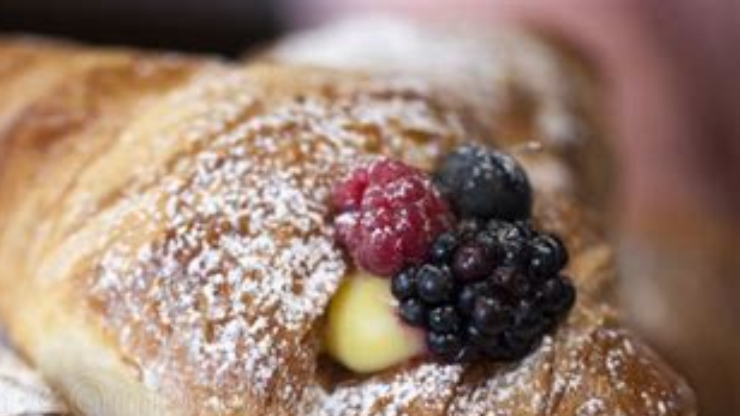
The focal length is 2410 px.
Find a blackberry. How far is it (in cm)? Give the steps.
Location: (486, 292)
Endpoints: (400, 313), (561, 272)
Span in the image = √((561 − 400)² + (313 − 272)²) = 166 px
Real span ≈ 2.3 cm
Distance from the camera = focal length × real span ÷ span in the image = 2410 × 2.3 ÷ 166 = 33.4 cm
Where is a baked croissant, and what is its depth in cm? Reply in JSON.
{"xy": [246, 287], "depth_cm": 33.9}
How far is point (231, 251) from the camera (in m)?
0.343
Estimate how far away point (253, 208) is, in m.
0.347
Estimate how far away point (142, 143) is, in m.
0.364
